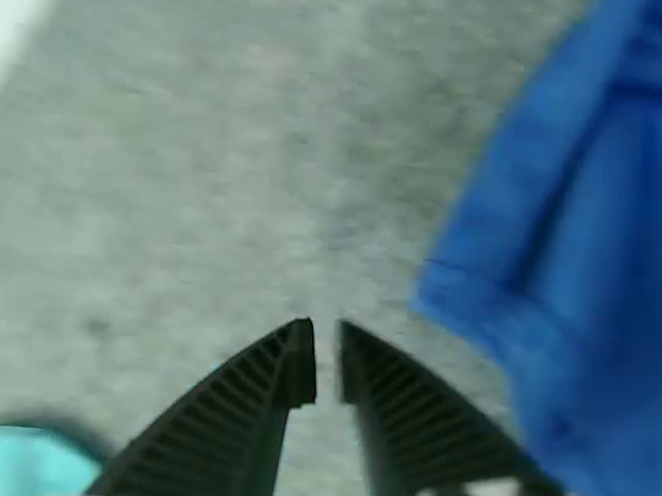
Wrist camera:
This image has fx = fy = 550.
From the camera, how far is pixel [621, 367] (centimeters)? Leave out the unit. 17.4
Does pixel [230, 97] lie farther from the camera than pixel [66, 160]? No
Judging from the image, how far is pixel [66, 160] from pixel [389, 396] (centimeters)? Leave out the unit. 23.9
